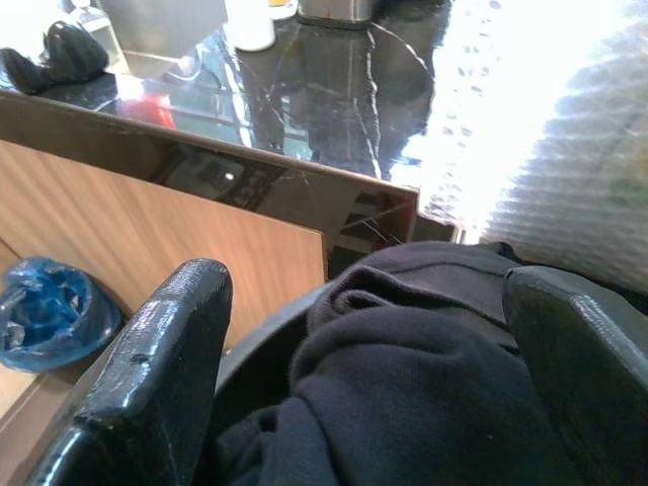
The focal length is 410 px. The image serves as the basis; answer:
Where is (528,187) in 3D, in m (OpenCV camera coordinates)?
(0.092, -0.025, 0.188)

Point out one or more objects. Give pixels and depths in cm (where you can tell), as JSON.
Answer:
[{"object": "crumpled blue bag", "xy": [46, 313], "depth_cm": 119.1}, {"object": "glossy black counter", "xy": [303, 90]}]

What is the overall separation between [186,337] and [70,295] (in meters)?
1.385

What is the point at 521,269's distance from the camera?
0.098 metres

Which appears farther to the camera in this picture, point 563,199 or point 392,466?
point 563,199

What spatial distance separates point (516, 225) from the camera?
211 mm

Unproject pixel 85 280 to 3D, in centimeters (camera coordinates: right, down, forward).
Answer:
(-68.7, 10.9, 116.3)

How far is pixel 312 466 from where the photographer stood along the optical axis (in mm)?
107

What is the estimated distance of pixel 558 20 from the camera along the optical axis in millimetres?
128

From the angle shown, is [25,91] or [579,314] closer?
[579,314]

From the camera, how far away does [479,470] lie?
0.106 m

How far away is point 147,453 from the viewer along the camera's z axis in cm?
5.9

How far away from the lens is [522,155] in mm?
175

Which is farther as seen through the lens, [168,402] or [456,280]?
[456,280]

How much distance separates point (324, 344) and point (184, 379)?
7.4cm

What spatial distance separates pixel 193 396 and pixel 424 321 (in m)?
0.078

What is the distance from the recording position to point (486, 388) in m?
0.111

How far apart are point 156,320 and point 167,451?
2.1 cm
